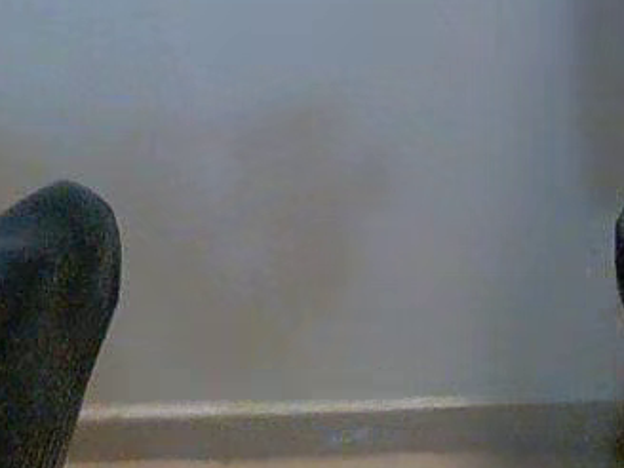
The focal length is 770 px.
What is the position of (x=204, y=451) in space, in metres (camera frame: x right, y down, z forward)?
(-0.122, 0.245, 0.901)

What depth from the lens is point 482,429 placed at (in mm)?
844

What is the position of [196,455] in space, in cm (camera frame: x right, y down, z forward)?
(-13.1, 25.1, 90.8)

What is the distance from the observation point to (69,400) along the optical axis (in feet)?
0.286

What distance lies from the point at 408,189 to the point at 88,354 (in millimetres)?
486

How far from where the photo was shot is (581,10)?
1.474ft

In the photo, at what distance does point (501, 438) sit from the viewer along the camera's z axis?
2.803ft

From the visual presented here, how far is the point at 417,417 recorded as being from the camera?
0.839 m

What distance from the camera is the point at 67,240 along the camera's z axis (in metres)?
0.086

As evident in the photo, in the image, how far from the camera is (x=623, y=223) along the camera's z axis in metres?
0.102

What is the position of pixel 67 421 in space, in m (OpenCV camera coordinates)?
(-0.027, 0.021, 0.089)

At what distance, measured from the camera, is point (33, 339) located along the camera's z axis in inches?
2.94

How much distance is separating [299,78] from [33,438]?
0.440 meters

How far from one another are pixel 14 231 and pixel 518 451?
864 millimetres

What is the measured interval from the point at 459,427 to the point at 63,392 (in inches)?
31.67

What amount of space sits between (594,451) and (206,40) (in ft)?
2.117

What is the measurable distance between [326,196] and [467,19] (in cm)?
17.9

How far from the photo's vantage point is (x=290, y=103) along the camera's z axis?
0.514m
